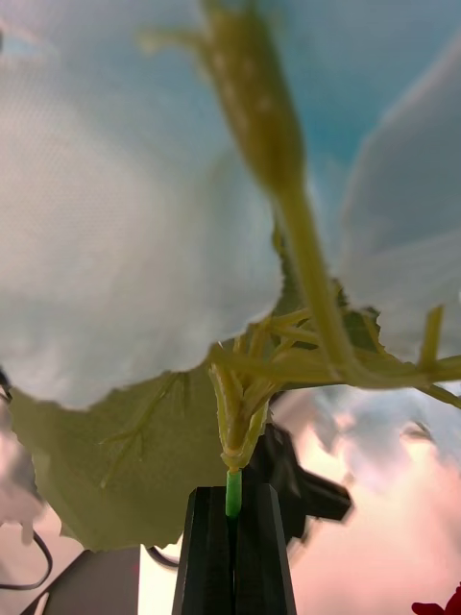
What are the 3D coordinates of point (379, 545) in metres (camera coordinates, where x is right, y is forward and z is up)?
(0.148, 0.359, -0.228)

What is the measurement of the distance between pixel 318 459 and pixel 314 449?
2.2cm

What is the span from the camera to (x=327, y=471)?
476mm

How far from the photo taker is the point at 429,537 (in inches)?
13.02

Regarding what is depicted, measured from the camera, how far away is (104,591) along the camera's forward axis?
206.2 cm

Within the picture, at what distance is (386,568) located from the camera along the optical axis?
339mm

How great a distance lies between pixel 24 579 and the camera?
2.549 m

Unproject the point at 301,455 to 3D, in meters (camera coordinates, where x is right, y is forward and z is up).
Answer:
(0.108, 0.538, -0.209)

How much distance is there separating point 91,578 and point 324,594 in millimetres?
2508

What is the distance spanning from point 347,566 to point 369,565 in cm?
2.5

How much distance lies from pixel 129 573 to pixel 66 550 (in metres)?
0.892

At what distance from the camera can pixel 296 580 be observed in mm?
398

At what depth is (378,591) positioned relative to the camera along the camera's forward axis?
0.330 meters

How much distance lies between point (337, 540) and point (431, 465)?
0.414ft

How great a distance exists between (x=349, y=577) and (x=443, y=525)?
0.103 meters

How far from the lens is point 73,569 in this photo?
2541 mm

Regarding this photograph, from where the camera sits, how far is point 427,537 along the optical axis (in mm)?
332

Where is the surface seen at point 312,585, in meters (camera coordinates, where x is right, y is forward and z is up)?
(0.089, 0.381, -0.283)
